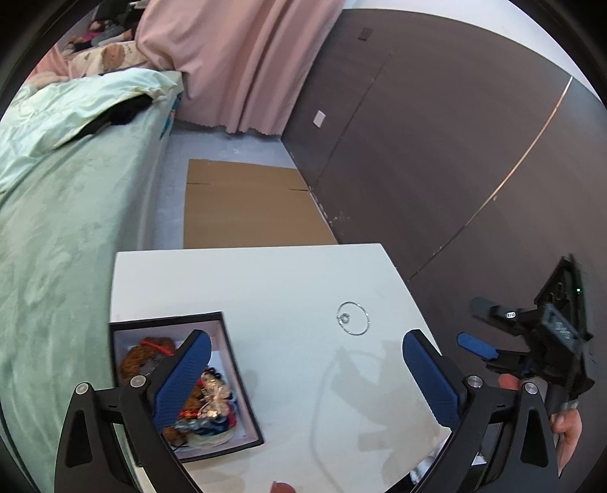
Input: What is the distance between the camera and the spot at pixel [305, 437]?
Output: 0.192 meters.
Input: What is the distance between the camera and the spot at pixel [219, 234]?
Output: 0.881 meters.
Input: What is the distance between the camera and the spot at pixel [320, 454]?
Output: 0.184 meters.
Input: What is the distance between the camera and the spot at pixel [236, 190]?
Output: 1.076 meters.
